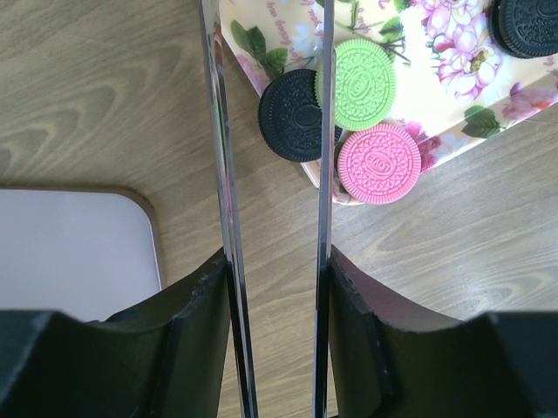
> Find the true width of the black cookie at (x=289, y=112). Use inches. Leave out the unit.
1.3
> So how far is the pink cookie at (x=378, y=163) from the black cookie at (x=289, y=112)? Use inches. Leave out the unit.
2.3
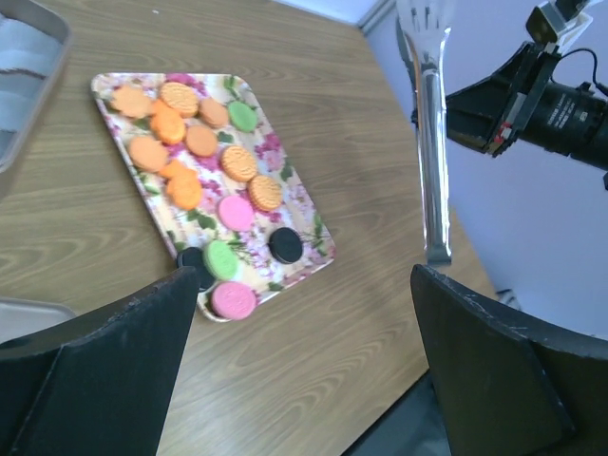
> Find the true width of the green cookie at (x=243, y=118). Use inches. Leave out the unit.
1.9
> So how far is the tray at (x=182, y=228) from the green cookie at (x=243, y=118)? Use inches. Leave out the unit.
7.7
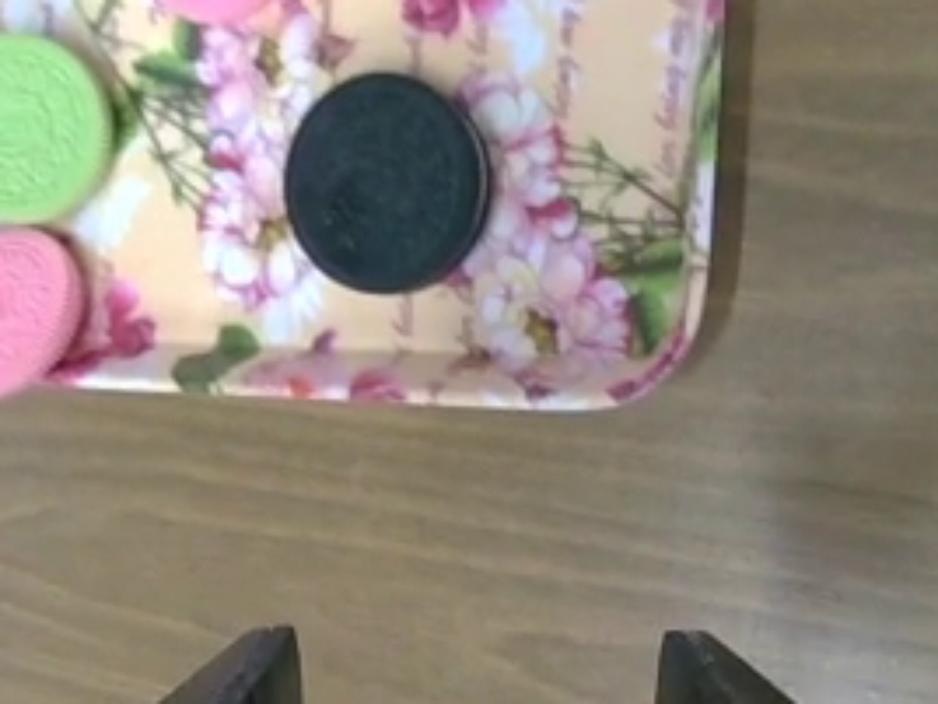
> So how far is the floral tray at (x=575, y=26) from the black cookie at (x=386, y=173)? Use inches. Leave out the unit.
1.9
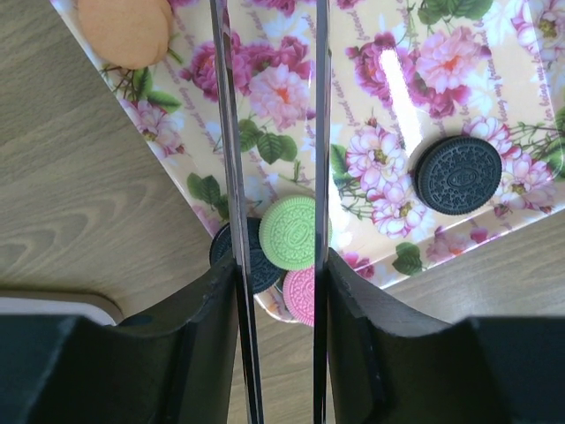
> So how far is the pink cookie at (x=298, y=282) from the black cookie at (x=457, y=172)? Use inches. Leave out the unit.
4.4
